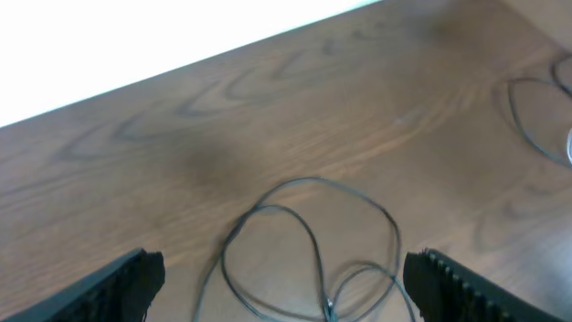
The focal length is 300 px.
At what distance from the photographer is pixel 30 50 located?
0.42 m

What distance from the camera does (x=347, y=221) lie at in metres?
0.47

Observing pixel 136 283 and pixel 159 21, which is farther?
pixel 159 21

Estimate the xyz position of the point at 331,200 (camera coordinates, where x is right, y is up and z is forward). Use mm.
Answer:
(74, -65, 488)

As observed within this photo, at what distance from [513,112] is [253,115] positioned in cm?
54.4

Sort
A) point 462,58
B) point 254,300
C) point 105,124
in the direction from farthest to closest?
point 462,58
point 105,124
point 254,300

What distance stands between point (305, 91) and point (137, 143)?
0.32 m

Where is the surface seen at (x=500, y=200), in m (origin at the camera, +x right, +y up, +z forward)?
(0.378, -0.070, 0.519)

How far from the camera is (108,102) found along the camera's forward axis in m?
0.53

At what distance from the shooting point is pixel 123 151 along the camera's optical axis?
492mm

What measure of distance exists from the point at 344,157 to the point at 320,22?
1.153 feet

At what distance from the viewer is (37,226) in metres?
0.43

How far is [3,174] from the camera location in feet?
1.50

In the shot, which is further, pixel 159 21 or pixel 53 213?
pixel 159 21

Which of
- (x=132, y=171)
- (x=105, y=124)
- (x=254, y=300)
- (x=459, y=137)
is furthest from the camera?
(x=459, y=137)

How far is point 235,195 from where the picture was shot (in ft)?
1.56

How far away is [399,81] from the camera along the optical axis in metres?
0.62

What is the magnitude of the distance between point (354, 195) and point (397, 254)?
112mm

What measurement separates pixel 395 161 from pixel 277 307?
316mm

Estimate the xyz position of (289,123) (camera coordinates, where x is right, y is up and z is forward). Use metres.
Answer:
(0.006, 0.070, 0.550)

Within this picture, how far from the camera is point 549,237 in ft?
1.63

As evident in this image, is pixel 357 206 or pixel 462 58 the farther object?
pixel 462 58

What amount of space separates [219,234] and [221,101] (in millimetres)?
249
